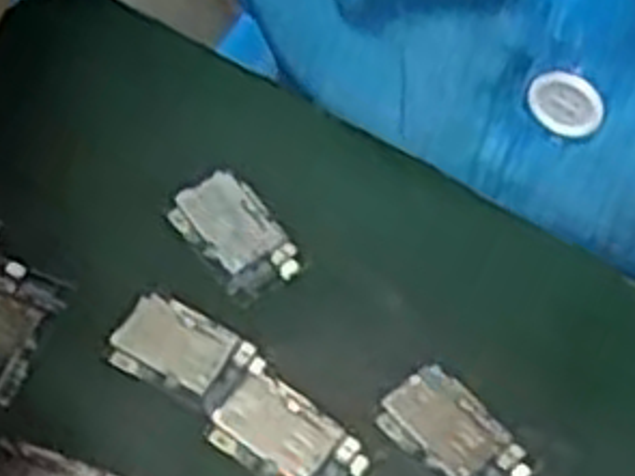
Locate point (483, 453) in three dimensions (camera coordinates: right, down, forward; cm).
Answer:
(4.1, 5.3, 33.7)

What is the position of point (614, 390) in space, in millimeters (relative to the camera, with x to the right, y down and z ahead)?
(75, 39, 343)

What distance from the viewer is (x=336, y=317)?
1.170 feet

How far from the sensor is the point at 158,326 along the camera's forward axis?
14.14 inches

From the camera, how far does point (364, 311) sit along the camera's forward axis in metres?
0.36

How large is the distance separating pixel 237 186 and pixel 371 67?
57 millimetres

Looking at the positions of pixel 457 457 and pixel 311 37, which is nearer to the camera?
pixel 457 457

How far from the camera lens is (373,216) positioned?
1.222 feet

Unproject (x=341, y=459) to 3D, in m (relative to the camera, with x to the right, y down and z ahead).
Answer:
(0.006, 0.054, 0.339)

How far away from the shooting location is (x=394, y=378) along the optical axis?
34.8 centimetres

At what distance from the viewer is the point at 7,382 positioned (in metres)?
0.35

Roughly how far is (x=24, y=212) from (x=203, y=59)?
0.07 metres

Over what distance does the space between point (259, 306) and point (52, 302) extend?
54mm

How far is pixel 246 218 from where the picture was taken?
1.221 ft

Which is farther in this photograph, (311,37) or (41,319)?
(311,37)

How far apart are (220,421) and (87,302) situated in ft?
0.17

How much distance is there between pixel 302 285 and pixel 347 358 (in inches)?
0.95

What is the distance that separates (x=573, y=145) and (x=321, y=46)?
0.09 meters

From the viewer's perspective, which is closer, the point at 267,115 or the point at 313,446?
the point at 313,446

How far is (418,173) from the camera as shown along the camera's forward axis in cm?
38.2

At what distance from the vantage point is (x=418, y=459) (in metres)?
0.34
